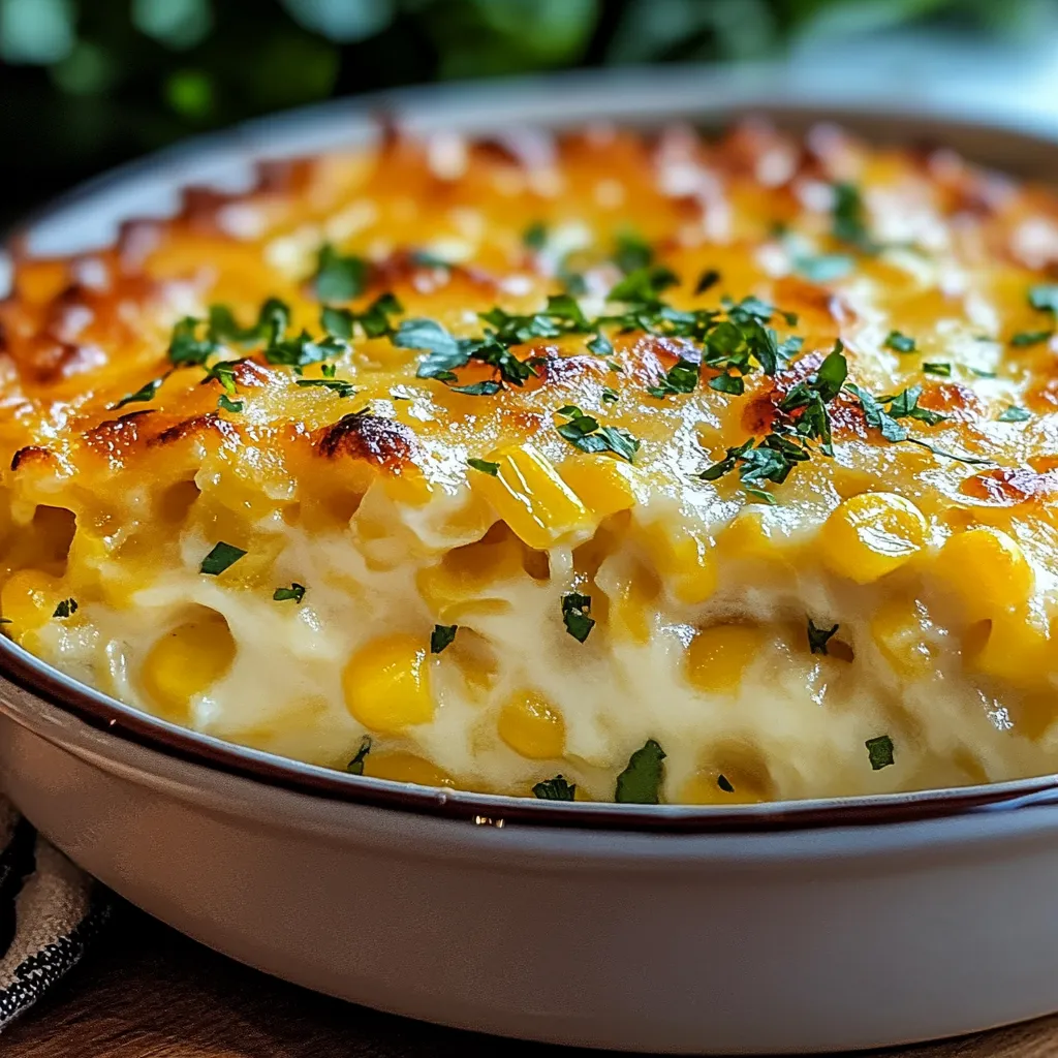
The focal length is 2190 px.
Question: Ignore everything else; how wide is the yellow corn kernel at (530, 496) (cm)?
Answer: It measures about 0.8 cm.

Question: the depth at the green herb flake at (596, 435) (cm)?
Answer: Maybe 24.4 cm.

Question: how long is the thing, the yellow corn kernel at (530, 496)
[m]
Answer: I'd say 0.012 m.

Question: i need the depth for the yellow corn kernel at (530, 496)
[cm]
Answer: 23.4 cm.

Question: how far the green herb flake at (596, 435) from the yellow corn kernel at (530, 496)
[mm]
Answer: ~14 mm

